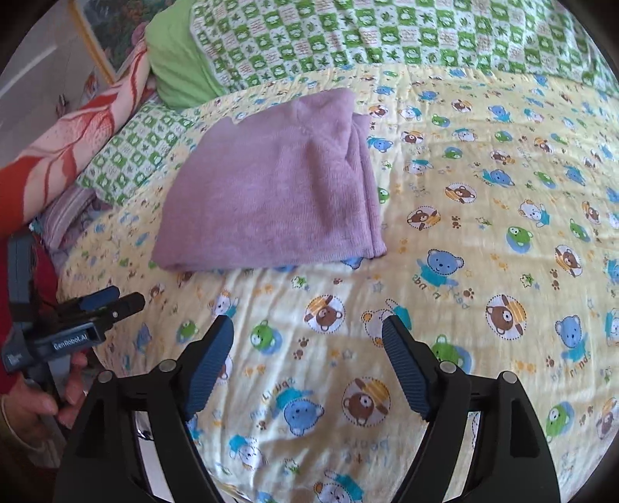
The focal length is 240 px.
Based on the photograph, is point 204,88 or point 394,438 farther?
point 204,88

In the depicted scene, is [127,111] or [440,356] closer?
[440,356]

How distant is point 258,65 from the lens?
430 millimetres

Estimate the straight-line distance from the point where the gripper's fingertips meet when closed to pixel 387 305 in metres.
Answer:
0.06

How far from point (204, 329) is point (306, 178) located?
0.511ft

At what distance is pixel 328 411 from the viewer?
0.410ft

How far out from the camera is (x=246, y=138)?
0.25 m

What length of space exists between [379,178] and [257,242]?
15.3cm

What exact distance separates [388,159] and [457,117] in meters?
0.13

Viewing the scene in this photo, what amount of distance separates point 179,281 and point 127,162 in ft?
1.58

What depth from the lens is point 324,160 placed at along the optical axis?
17.8 centimetres

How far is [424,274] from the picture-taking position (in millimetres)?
154

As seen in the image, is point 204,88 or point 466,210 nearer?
point 466,210

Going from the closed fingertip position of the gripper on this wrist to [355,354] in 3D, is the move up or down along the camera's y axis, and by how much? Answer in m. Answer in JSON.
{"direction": "down", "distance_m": 0.027}

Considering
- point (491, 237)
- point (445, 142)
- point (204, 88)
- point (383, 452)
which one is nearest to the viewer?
point (383, 452)

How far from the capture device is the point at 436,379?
64mm

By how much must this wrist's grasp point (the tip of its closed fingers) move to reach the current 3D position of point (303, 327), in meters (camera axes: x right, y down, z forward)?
(-0.004, 0.015, 0.040)

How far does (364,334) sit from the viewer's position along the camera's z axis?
15.0 centimetres

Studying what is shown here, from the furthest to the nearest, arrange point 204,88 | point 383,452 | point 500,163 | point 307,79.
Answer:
point 204,88
point 307,79
point 500,163
point 383,452

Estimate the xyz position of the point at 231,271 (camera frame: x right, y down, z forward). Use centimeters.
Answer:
(-7.2, 1.4, 21.8)

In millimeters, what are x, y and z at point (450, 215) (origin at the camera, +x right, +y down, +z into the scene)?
(120, -34, 173)

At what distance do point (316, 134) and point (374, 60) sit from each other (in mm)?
333

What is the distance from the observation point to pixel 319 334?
0.534 feet

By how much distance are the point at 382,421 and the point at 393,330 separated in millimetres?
61

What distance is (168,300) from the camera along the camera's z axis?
0.741ft

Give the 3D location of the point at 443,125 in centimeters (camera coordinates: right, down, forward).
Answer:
(18.1, -17.4, 24.5)

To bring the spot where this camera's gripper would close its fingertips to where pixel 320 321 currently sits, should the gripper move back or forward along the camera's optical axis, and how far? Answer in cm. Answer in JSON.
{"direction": "forward", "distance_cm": 4.0}
